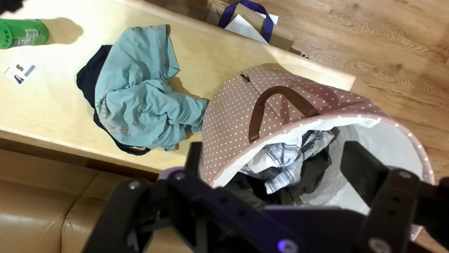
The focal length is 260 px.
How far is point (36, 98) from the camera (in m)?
0.774
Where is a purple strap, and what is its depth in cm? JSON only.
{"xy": [268, 26], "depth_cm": 94.4}
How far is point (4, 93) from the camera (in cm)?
76.4
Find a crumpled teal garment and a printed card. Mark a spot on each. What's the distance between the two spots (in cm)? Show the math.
Crumpled teal garment: pixel (140, 102), depth: about 69.3 cm
Printed card: pixel (21, 72), depth: about 74.5 cm
Difference in the image plane: about 37.4 cm
Depth difference = 74.5 - 69.3 = 5.2 cm
Distance = sqrt(difference in the image plane^2 + depth difference^2) = sqrt(37.4^2 + 5.2^2) = 37.8 cm
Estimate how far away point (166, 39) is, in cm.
72.6
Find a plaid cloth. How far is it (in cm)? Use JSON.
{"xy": [290, 172], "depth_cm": 58.6}
